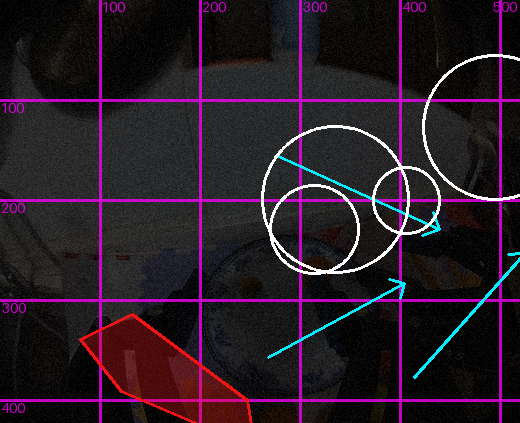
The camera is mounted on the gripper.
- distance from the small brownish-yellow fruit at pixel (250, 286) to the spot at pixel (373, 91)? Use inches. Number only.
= 11.8
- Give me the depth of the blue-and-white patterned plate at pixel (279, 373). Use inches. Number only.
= 6.2
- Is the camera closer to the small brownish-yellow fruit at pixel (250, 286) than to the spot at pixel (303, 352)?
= no
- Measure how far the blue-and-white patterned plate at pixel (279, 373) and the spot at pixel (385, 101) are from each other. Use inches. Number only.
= 14.2
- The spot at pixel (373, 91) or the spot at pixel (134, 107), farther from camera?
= spot at pixel (373, 91)
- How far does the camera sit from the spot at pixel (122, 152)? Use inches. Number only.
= 7.5
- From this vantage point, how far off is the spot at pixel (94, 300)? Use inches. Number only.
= 8.2
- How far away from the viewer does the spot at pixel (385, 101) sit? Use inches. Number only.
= 7.9
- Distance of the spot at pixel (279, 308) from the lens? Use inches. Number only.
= 8.8
